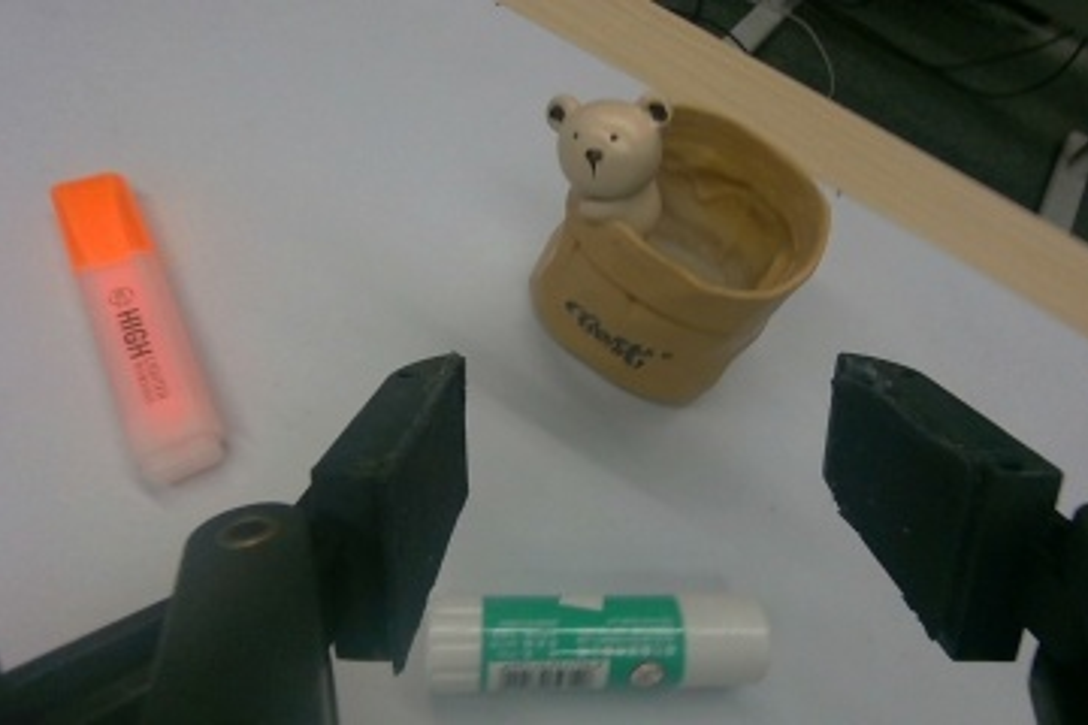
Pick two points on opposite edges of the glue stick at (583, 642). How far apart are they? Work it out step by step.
True size ≈ 9.5 cm
Endpoints: (427, 645), (768, 639)
Apparent size = √((768 - 427)² + (645 - 639)²) = 341 px
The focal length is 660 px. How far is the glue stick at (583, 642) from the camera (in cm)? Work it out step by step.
Depth = focal length × true size / apparent size = 660 × 9.5 / 341 = 18.4 cm
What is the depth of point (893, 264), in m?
0.302
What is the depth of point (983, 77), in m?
1.544
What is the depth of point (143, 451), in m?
0.193
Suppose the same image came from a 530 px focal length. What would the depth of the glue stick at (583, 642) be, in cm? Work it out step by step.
Depth = focal length × true size / apparent size = 530 × 9.5 / 341 = 14.8 cm
